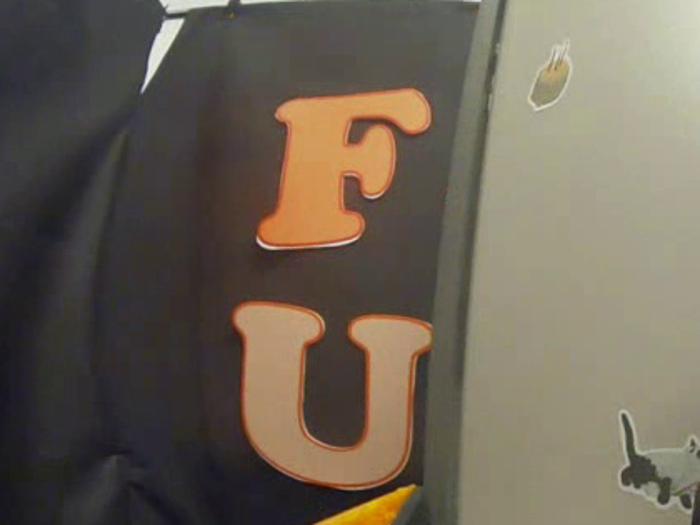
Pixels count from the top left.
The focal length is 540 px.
The camera is separated from pixel <435, 342> by 32.1 centimeters.
The distance from the camera to pixel <135, 354> is 81.4 centimeters.
Along the camera's viewing axis, pixel <275, 295> is 83.9 centimeters out.
